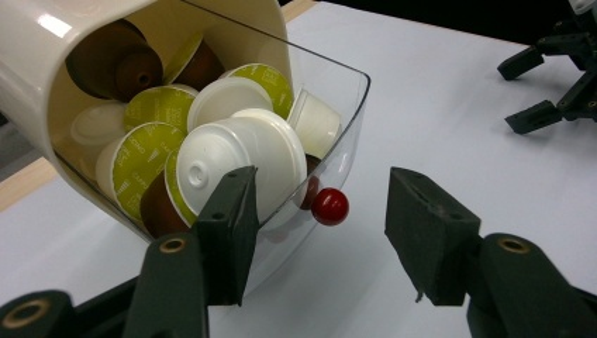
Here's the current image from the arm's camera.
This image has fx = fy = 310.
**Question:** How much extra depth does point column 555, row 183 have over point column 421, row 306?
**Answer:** 4.8 cm

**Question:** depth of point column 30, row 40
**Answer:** 10.3 cm

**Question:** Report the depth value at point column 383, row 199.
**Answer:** 28.7 cm

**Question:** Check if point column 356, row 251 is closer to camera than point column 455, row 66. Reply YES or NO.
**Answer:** YES

